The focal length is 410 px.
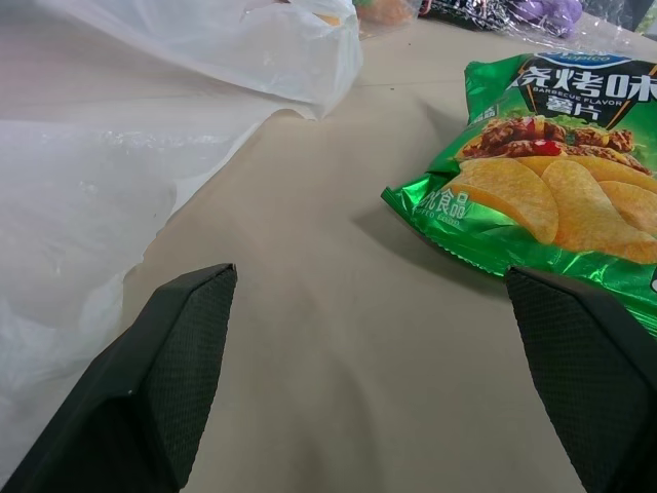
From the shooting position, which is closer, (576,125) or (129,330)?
(129,330)

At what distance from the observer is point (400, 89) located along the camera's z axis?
0.29 meters

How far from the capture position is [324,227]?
17.0cm

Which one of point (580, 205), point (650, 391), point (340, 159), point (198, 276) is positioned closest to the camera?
point (650, 391)

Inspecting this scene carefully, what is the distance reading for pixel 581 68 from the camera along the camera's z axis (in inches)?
8.19

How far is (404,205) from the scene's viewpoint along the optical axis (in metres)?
0.18

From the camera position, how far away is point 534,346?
0.290ft

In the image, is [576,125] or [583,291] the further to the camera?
[576,125]

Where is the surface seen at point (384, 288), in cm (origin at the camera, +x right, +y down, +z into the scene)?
(2.1, 1.4, 14.9)

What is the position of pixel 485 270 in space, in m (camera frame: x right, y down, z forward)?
(0.063, 0.009, 0.161)

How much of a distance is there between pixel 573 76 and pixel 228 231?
191 millimetres

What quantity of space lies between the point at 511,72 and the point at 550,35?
311 mm

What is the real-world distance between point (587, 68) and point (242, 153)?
7.22 inches

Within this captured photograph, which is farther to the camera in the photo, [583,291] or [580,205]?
[580,205]

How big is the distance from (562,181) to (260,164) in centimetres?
13.3

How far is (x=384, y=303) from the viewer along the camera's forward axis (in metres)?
0.14

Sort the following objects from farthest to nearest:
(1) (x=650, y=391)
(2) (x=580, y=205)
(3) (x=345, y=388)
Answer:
1. (2) (x=580, y=205)
2. (3) (x=345, y=388)
3. (1) (x=650, y=391)

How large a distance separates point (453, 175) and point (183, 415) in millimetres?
155

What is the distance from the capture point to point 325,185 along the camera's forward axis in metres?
0.19

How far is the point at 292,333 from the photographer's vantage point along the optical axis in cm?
13.1

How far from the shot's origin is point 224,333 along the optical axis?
0.10 meters

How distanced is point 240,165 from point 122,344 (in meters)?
0.14

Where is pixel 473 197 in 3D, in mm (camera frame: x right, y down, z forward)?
(61, -21, 169)
